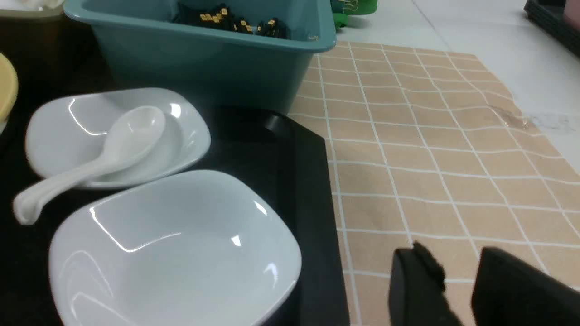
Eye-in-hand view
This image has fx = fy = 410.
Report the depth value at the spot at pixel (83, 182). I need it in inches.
10.0 inches

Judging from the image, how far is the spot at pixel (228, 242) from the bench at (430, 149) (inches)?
8.2 inches

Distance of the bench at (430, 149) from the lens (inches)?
14.8 inches

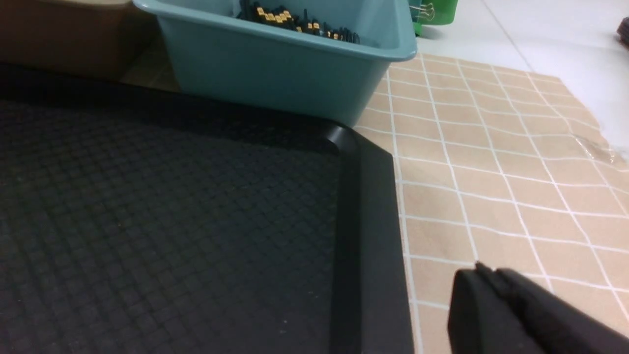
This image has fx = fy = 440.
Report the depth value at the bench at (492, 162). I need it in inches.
15.3 inches

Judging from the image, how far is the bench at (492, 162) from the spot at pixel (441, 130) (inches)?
2.3 inches

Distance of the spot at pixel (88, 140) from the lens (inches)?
13.1 inches

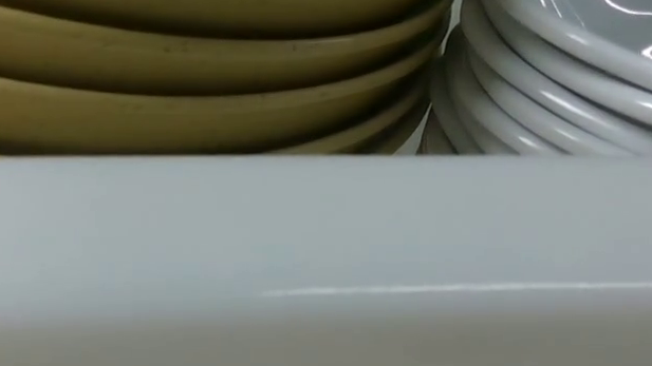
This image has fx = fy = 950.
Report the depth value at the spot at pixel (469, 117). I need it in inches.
9.0 inches

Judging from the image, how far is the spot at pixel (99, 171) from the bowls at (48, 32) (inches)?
2.6 inches

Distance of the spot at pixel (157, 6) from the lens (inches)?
7.3 inches

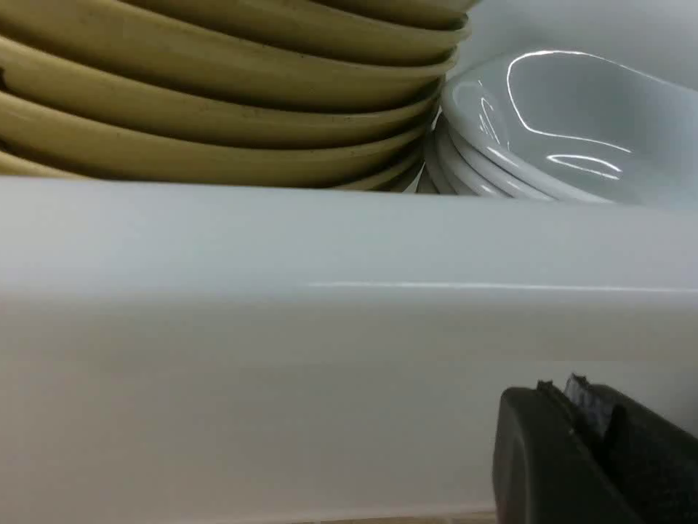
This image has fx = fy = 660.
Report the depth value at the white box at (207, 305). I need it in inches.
4.3 inches

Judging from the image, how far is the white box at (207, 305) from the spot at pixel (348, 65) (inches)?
4.1 inches

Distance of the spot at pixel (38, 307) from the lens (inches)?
4.1 inches

